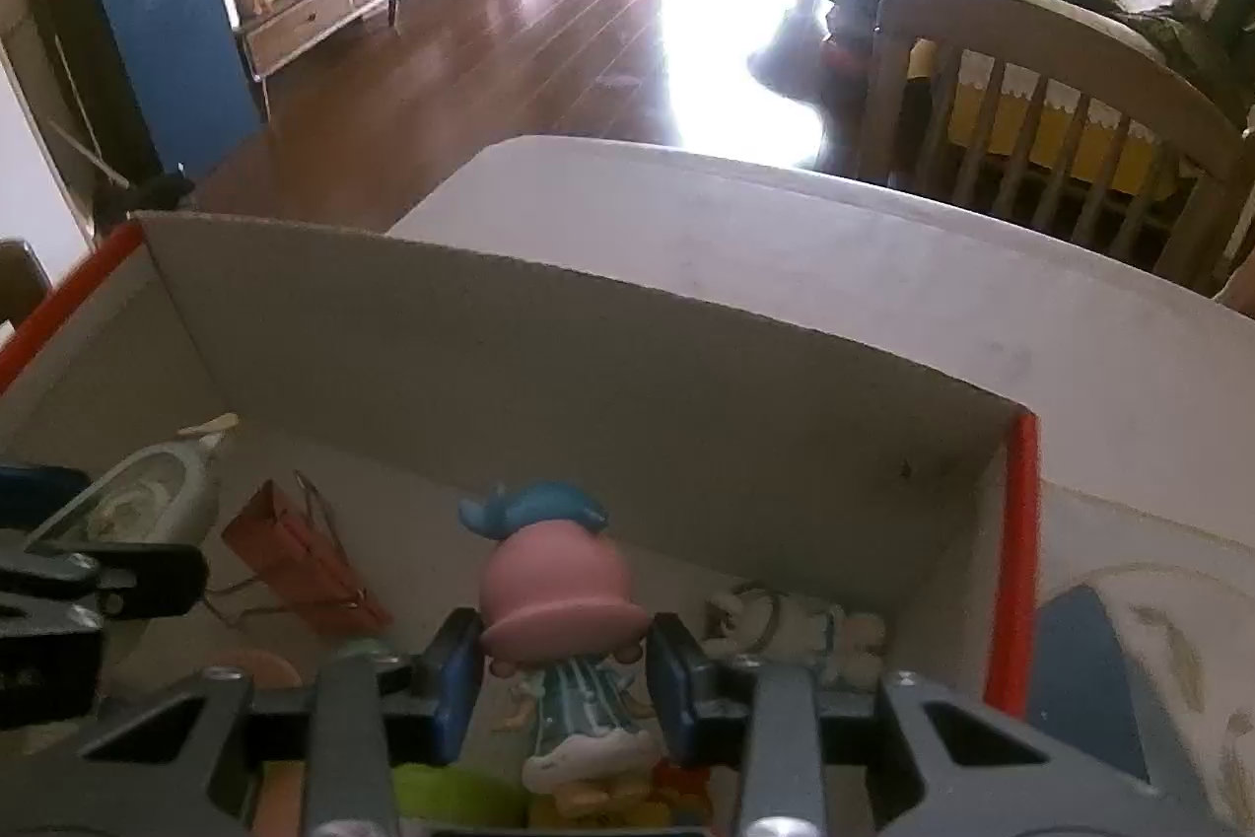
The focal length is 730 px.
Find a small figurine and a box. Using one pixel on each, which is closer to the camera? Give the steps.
Small figurine: at (559, 608), depth: about 12.7 cm
Box: at (416, 377), depth: about 23.1 cm
Compare the depths: 12.7 < 23.1
Closer to the camera: small figurine
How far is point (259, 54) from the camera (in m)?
1.953
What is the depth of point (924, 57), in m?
1.508
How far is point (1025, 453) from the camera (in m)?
0.139
